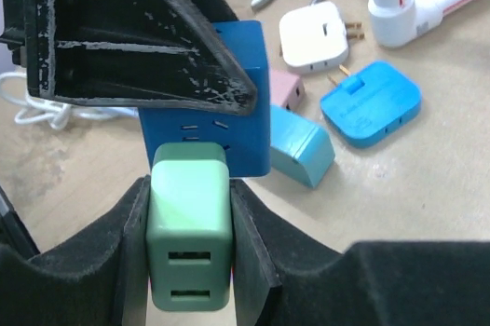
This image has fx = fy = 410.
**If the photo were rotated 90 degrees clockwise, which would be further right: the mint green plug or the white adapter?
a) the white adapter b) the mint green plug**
a)

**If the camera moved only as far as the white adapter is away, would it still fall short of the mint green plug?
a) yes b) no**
b)

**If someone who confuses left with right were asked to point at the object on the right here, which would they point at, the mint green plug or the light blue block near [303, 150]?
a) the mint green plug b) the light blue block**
a)

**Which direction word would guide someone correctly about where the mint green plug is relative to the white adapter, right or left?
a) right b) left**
b)

